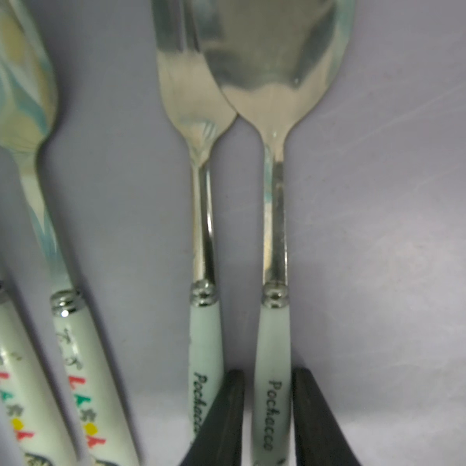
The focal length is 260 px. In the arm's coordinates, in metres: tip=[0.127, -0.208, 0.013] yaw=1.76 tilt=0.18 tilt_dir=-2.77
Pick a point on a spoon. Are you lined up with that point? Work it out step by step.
Spoon: at (271, 44)
Spot straight below the gripper: (266, 378)
Gap right in the picture ≈ 0.002 m
Gap up in the picture ≈ 0.098 m
Picture right, in the arm's axes = (cos(yaw), sin(yaw)) = (cos(1.76), sin(1.76)) = (-0.188, 0.982)
Picture up, in the arm's axes = (-sin(yaw), cos(yaw)) = (-0.982, -0.188)
Move = gap right × picture right + gap up × picture up = 0.002 × (-0.188, 0.982) + 0.098 × (-0.982, -0.188) = (-0.097, -0.016) m
Target = tip + move = (0.127, -0.208) + (-0.097, -0.016) = (0.030, -0.224) m
Distance to move = √((-0.097)² + (-0.016)²) = 0.098 m
Lined up (within 0.02 m)? 0.098 ≥ 0.02, so no
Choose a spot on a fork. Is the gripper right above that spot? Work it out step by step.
Fork: at (201, 113)
Spot straight below the gripper: (266, 378)
Gap right in the picture ≈ -0.018 m
Gap up in the picture ≈ 0.084 m
Picture right, in the arm's axes = (cos(yaw), sin(yaw)) = (cos(1.76), sin(1.76)) = (-0.188, 0.982)
Picture up, in the arm's axes = (-sin(yaw), cos(yaw)) = (-0.982, -0.188)
Move = gap right × picture right + gap up × picture up = -0.018 × (-0.188, 0.982) + 0.084 × (-0.982, -0.188) = (-0.079, -0.033) m
Target = tip + move = (0.127, -0.208) + (-0.079, -0.033) = (0.048, -0.241) m
Distance to move = √((-0.079)² + (-0.033)²) = 0.086 m
Lined up (within 0.02 m)? 0.086 ≥ 0.02, so no
